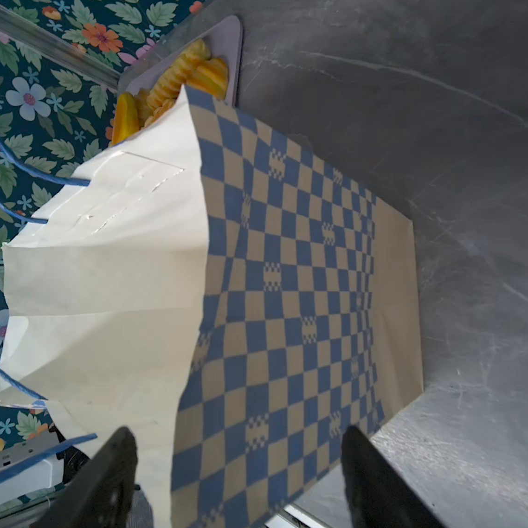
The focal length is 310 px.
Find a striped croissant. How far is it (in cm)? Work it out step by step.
Location: (196, 54)
Endpoints: (150, 108), (205, 43)
Apparent size = sqrt((205 - 150)^2 + (108 - 43)^2) = 85 px
True size ≈ 14.3 cm
Distance = focal length * true size / apparent size = 310 * 14.3 / 85 = 52.2 cm
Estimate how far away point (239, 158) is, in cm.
11.6
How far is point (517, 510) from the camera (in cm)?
23.8
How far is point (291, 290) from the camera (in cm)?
14.1
